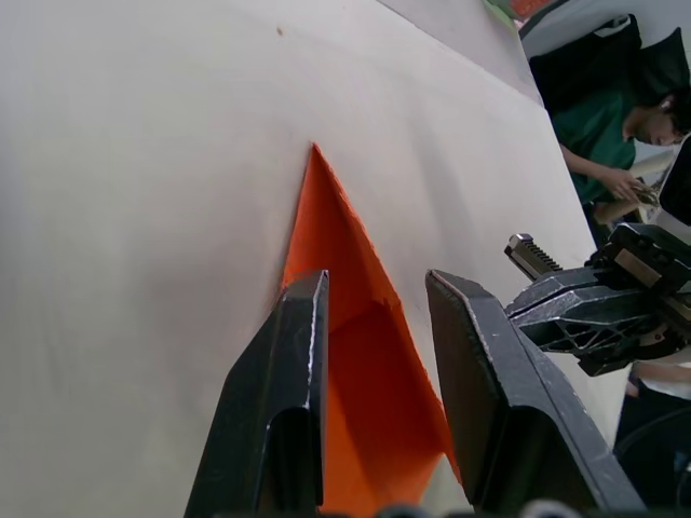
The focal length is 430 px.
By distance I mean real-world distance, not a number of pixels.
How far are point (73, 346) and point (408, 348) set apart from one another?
115 mm

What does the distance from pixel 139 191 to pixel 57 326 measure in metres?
0.04

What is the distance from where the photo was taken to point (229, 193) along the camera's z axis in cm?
14.0

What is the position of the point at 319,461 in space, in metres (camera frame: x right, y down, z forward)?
(-0.004, 0.032, 0.066)

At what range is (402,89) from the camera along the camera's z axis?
26.2cm

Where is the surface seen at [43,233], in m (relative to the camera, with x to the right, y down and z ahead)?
(-0.069, -0.005, 0.096)

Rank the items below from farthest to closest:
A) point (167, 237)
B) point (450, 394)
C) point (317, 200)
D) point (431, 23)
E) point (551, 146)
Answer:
point (551, 146), point (431, 23), point (317, 200), point (167, 237), point (450, 394)

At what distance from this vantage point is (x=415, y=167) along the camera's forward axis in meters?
0.24

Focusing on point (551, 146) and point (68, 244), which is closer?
point (68, 244)

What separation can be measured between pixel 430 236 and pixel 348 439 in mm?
125

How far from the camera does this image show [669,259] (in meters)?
0.18

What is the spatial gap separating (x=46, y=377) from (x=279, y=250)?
7.7 centimetres

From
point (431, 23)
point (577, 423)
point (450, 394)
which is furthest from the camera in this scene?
point (431, 23)

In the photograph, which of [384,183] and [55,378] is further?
[384,183]

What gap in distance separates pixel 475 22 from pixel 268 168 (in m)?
0.38

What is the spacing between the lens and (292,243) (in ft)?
0.50

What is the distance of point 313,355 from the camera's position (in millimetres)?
68

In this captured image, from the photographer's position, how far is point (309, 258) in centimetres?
15.6

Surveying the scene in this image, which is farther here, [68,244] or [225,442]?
[68,244]

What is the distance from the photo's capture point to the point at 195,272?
0.12m

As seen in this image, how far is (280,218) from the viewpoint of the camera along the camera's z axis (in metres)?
0.15

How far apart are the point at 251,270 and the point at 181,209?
0.092 feet

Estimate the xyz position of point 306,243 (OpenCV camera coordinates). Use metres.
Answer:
(-0.015, -0.005, 0.158)
